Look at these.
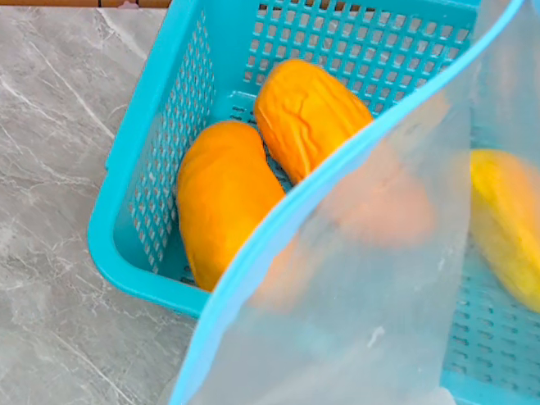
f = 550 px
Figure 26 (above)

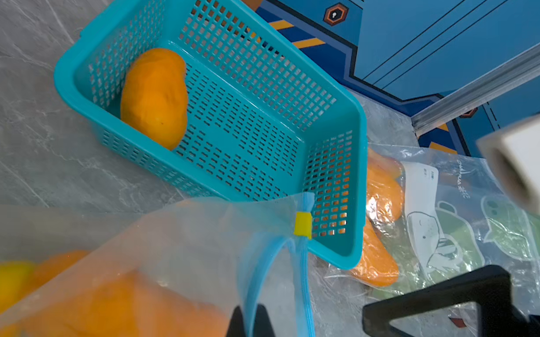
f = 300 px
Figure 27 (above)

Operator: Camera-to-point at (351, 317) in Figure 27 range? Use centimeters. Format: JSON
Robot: {"result_cm": 44.9}
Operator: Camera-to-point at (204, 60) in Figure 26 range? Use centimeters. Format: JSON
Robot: {"result_cm": 41.5}
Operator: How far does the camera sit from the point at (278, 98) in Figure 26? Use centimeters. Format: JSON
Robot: {"result_cm": 41.0}
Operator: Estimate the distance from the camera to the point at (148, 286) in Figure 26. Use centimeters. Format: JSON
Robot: {"result_cm": 26.6}
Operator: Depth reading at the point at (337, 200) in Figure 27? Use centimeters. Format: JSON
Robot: {"result_cm": 40.9}
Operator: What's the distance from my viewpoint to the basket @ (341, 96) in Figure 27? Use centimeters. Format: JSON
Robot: {"result_cm": 46.4}
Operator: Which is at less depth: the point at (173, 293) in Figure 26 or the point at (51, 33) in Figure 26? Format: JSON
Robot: {"result": "point at (173, 293) in Figure 26"}
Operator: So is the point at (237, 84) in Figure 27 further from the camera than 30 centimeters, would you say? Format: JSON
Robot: {"result": true}
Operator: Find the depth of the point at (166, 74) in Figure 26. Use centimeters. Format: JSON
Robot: {"result_cm": 33.8}
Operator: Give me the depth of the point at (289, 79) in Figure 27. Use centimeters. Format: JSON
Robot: {"result_cm": 45.8}
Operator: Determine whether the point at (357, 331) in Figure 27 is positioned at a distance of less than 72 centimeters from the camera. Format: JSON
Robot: {"result": true}
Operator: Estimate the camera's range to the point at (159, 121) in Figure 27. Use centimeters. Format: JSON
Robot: {"result_cm": 29.6}
